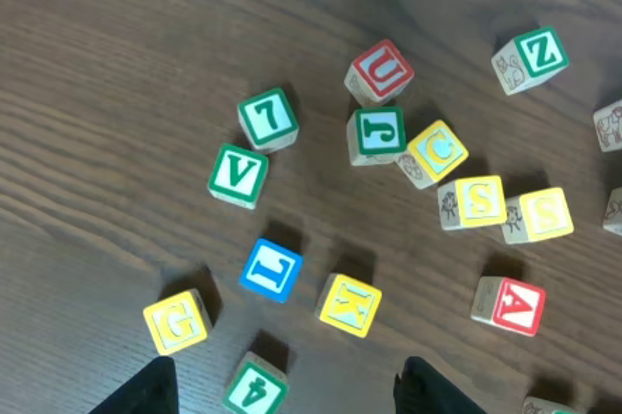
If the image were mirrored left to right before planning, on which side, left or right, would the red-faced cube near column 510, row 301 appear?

Left

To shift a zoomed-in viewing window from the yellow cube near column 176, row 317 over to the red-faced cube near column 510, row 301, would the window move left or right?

Right

